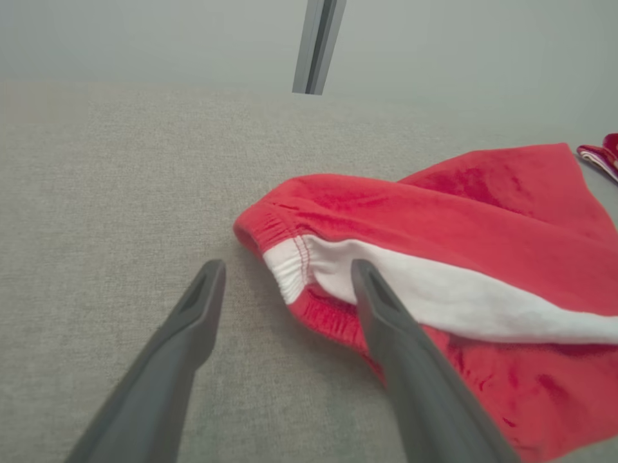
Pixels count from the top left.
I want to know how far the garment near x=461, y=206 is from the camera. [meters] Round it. It's roughly 0.17 meters from the lens.
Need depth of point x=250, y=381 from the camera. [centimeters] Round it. The camera is 13 centimeters from point x=250, y=381.
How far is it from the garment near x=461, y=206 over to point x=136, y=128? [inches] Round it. Around 9 inches.
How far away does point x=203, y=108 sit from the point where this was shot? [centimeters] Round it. Around 28 centimeters.
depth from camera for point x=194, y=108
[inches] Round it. I'd estimate 11 inches.
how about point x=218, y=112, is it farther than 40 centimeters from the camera nope
